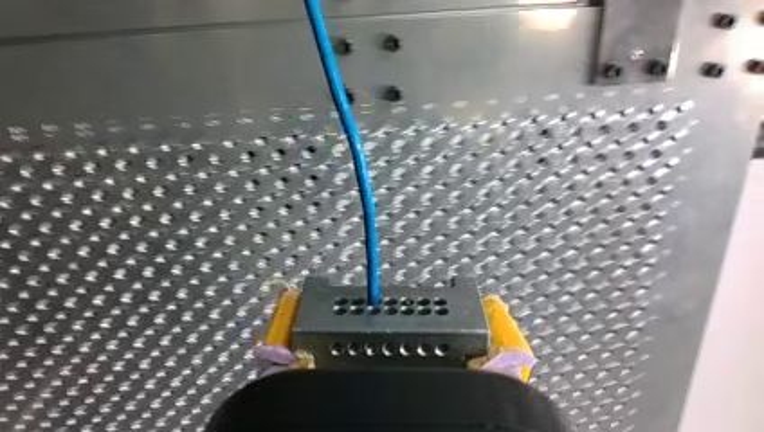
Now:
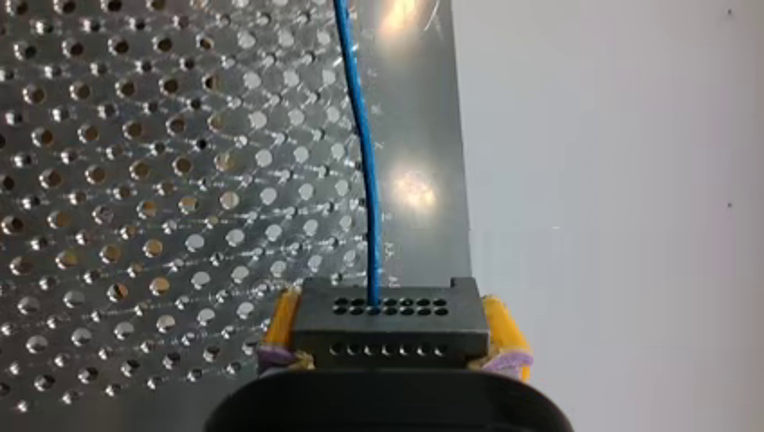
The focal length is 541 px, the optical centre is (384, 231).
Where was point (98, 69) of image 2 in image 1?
out of view
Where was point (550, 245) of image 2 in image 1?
out of view
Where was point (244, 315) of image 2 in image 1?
out of view
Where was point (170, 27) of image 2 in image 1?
out of view
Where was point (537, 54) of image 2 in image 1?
out of view
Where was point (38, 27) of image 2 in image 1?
out of view
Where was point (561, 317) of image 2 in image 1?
out of view
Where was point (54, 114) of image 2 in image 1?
out of view
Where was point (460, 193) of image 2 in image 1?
out of view
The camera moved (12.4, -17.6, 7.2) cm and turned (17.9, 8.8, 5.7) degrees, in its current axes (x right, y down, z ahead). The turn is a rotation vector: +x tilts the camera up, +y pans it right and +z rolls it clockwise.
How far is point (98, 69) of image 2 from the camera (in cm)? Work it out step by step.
Match in image 1: out of view, so can't triangulate
Depth by eye ~ 26.0 cm
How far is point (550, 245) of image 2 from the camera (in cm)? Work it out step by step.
Match in image 1: out of view, so can't triangulate
Depth by eye ~ 34.0 cm
